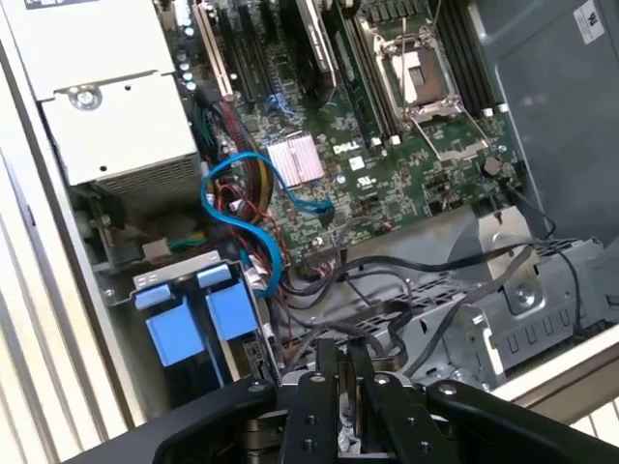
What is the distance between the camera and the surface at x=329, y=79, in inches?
11.9
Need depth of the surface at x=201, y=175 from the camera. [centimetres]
24.8
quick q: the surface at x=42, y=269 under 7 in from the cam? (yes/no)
no
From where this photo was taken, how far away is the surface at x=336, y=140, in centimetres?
37.1
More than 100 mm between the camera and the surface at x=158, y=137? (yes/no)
yes
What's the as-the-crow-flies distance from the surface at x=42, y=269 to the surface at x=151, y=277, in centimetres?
19.4
